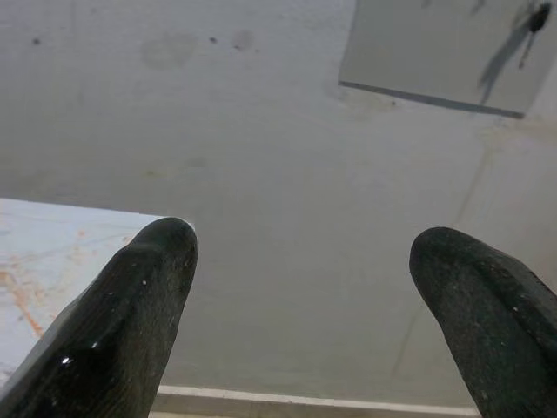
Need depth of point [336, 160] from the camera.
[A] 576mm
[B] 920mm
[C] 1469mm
[A] 576mm
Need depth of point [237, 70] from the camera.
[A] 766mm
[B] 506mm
[B] 506mm
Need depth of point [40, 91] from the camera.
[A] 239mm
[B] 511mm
[B] 511mm
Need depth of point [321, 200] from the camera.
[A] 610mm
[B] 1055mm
[A] 610mm
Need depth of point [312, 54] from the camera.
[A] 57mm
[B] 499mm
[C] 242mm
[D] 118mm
[B] 499mm
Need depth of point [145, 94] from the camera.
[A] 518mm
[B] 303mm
[A] 518mm
